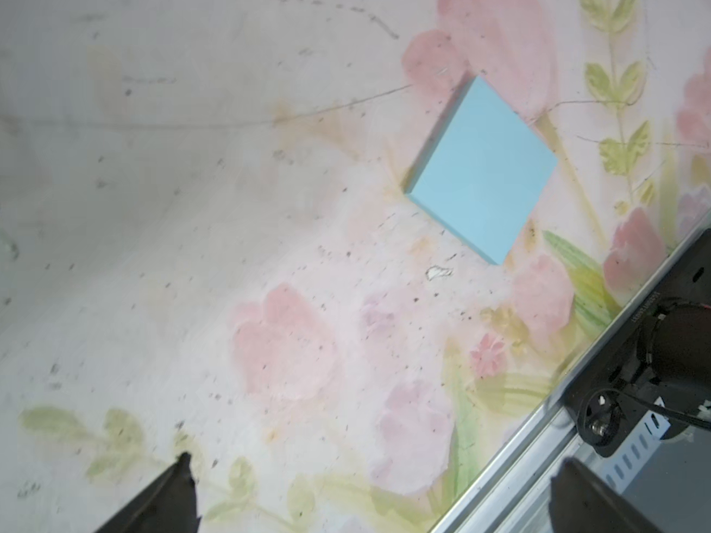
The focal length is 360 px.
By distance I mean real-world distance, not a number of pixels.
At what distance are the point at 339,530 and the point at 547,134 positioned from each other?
27.9 cm

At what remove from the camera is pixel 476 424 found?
25.2cm

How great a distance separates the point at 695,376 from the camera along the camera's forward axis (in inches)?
9.27

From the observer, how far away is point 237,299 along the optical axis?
0.20 m

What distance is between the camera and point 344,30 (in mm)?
197

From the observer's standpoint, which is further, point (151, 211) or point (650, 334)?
point (650, 334)

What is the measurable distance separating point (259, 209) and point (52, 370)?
11.8 centimetres

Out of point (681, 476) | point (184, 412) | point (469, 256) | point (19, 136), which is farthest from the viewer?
point (681, 476)

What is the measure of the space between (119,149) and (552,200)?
25.7 cm

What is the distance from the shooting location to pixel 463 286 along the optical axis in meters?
0.24

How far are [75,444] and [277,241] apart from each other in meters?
0.13

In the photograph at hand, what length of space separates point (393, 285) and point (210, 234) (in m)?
0.10

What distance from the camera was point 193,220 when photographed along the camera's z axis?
0.19m

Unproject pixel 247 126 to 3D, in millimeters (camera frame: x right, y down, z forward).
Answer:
(-54, -66, 189)

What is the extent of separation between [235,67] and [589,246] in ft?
0.84

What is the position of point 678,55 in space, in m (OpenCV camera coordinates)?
(0.246, -0.150, 0.268)

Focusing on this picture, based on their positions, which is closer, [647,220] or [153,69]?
[153,69]

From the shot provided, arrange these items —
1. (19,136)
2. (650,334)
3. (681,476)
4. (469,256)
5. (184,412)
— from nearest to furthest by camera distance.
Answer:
1. (19,136)
2. (184,412)
3. (469,256)
4. (650,334)
5. (681,476)

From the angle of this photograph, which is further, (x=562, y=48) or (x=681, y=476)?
(x=681, y=476)

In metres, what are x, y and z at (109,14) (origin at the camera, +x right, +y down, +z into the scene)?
(-0.107, -0.103, 0.169)

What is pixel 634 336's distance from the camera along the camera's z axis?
27.0 cm

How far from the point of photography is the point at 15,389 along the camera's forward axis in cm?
17.4

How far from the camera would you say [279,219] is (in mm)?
199
